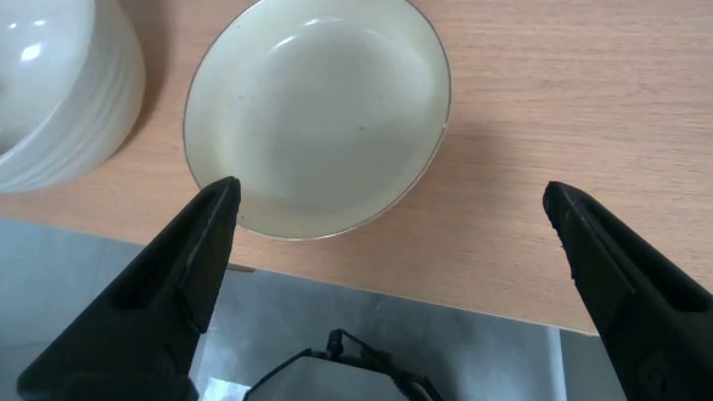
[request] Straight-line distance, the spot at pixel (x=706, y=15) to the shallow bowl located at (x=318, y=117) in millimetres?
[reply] 234 mm
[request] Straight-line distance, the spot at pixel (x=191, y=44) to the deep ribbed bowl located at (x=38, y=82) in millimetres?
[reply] 106 mm
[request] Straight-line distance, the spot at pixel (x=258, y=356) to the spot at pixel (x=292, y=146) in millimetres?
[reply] 957 mm
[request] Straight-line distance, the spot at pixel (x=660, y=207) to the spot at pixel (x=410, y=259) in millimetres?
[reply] 132 mm
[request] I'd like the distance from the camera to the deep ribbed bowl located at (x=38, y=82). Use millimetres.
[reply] 280 mm
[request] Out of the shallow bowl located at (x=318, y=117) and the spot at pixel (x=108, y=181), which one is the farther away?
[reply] the spot at pixel (x=108, y=181)
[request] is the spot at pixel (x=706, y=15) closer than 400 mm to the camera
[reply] yep
